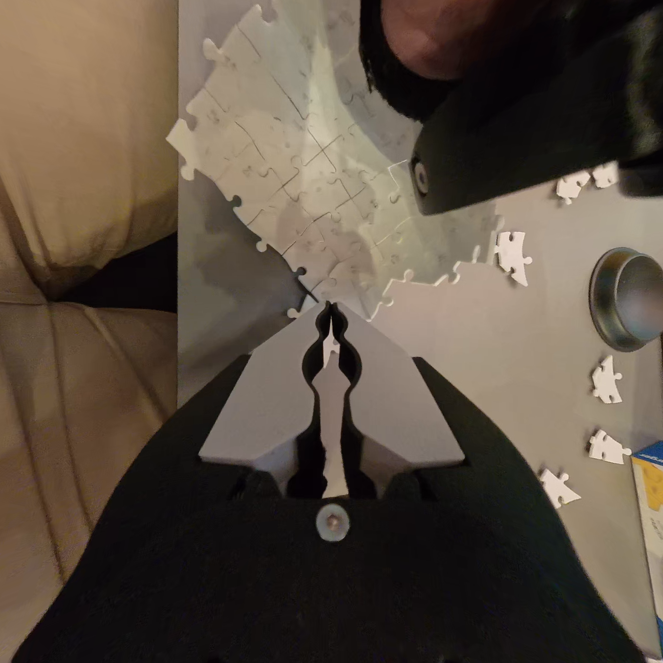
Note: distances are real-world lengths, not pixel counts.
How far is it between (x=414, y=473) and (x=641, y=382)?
0.318 metres

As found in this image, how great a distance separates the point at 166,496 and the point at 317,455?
117 millimetres

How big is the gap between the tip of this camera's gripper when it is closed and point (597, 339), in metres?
0.239

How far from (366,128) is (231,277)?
100 mm

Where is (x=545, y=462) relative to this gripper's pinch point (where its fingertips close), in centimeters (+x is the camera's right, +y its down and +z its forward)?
(16.4, 11.6, 6.2)

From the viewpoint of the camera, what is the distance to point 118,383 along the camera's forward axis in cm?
18.0

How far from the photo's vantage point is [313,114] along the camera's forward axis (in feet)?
0.436

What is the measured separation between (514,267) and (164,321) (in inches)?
10.76

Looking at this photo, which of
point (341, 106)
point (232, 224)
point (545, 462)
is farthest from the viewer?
point (545, 462)

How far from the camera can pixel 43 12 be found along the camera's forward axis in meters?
0.156

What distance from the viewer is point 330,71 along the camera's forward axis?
0.379ft

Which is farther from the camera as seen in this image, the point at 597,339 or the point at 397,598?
the point at 597,339

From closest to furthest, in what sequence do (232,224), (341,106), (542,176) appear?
(542,176), (341,106), (232,224)

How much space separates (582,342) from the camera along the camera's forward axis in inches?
9.00

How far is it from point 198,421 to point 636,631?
0.412m

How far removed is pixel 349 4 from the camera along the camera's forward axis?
9.3 centimetres

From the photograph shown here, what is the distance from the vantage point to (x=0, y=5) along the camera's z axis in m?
0.146

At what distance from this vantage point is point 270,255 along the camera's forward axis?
15.9 centimetres

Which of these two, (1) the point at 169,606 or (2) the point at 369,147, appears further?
(2) the point at 369,147

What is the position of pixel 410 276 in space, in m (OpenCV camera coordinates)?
(0.042, -0.029, 0.146)

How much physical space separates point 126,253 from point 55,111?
11.3 centimetres

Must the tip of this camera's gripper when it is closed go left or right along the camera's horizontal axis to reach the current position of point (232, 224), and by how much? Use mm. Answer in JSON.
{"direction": "left", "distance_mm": 55}

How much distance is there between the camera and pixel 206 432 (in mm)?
69

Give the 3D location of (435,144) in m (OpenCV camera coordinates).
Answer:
(0.017, -0.031, 0.046)

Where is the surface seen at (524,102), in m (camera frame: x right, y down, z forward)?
(0.022, -0.026, 0.031)

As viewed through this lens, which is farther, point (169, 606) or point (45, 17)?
point (45, 17)

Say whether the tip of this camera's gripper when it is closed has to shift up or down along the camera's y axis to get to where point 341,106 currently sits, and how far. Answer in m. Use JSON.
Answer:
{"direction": "up", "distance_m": 0.088}
